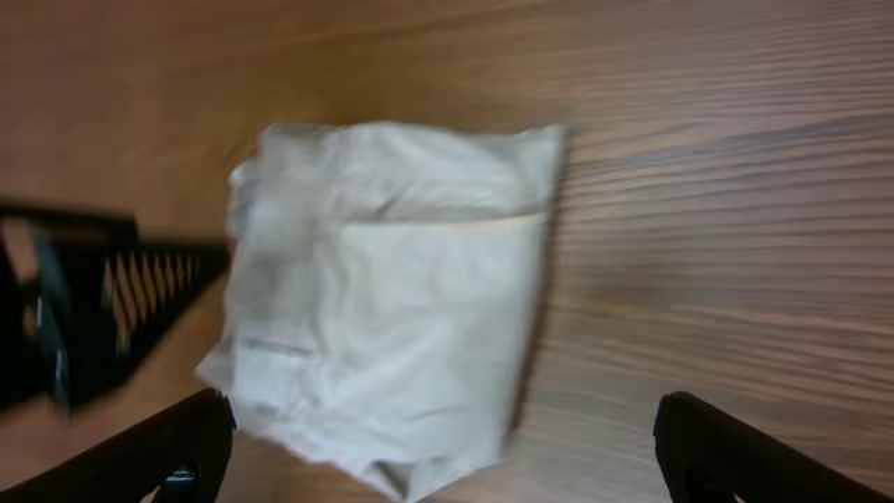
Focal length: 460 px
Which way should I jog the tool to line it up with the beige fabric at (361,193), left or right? Left for the beige fabric at (361,193).
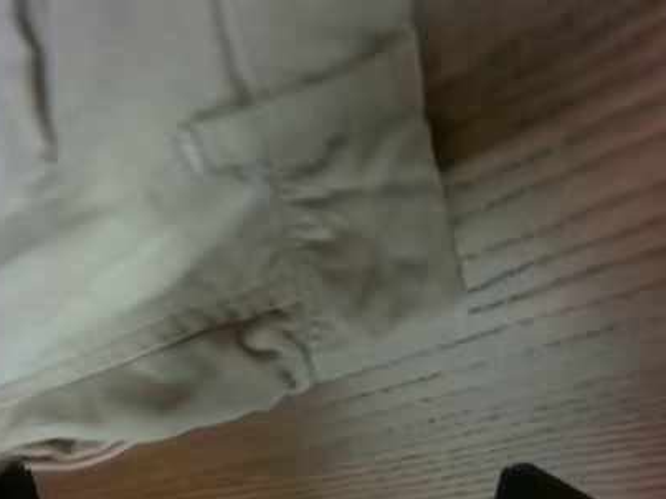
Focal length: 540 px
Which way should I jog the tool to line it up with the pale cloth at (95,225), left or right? Left for the pale cloth at (95,225).
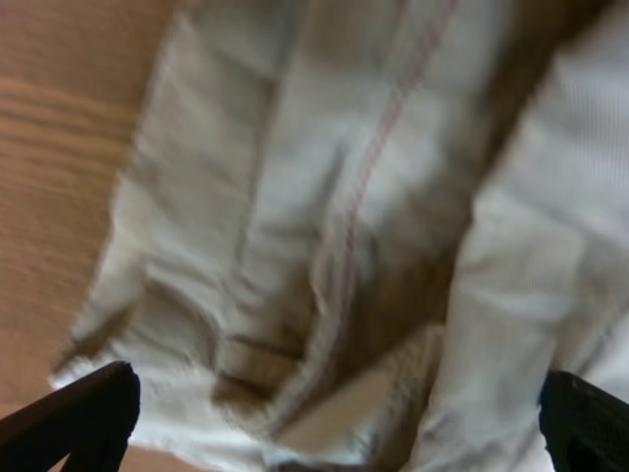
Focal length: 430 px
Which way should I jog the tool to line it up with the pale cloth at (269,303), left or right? Left for the pale cloth at (269,303).
